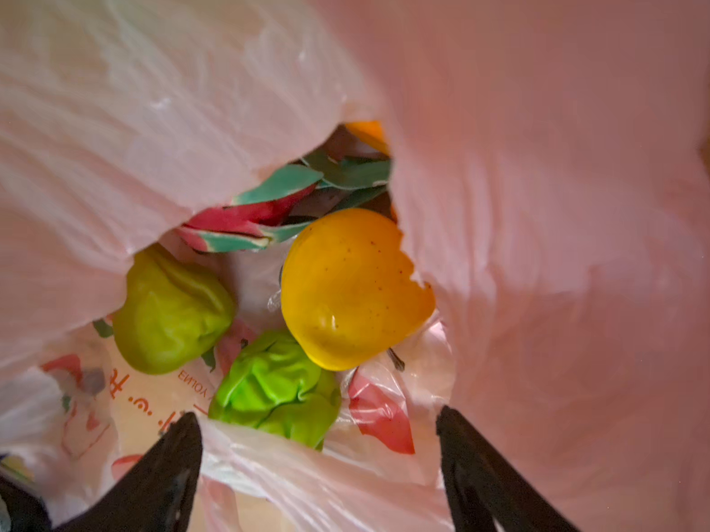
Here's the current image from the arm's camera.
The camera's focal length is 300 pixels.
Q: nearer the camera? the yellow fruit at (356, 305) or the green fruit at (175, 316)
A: I'd say the yellow fruit.
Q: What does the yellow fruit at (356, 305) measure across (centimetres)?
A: I'd estimate 6.2cm.
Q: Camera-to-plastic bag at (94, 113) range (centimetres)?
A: Roughly 6.0cm.
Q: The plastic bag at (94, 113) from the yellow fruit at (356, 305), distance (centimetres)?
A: About 10.1cm.
